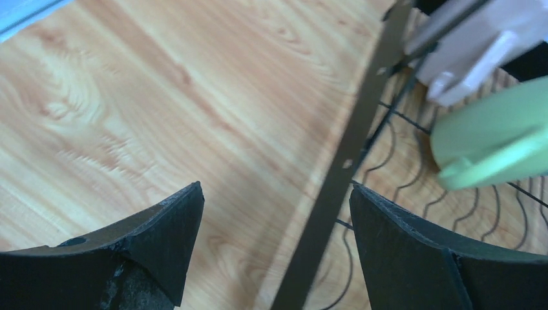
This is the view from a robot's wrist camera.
is the gripper right of the pale green mug at x=490, y=137 No
Along the approach vector, what's the offset from the TCP to the pale green mug at x=490, y=137 (m)? Reply in plain English. Estimated 0.078 meters.
